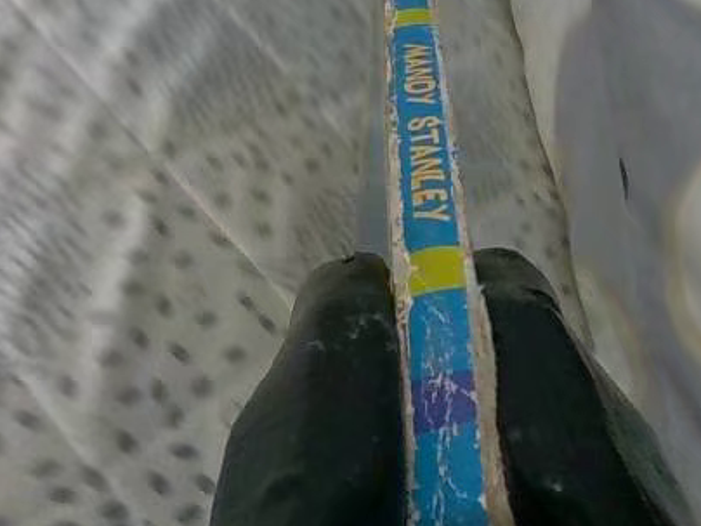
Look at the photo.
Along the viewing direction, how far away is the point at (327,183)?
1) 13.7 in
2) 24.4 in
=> 1
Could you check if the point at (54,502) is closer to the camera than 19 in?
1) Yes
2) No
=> 1
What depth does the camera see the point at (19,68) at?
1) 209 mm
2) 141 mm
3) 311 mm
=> 3
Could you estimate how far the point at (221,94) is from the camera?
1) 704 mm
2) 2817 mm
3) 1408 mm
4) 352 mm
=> 4
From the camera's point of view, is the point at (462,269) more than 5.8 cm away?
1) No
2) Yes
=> 2
